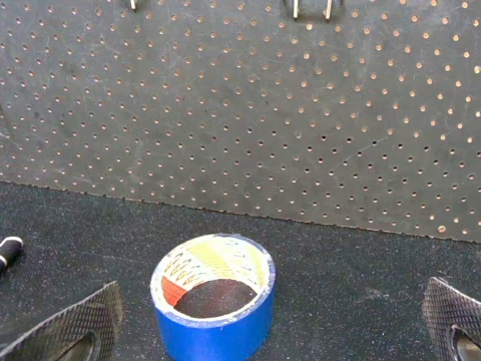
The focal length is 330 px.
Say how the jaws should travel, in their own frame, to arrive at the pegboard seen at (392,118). right by 10.9 cm, down by 2.1 cm, forward by 23.7 cm
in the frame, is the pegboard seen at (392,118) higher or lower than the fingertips higher
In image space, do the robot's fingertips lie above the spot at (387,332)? yes
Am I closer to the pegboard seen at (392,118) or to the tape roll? the tape roll
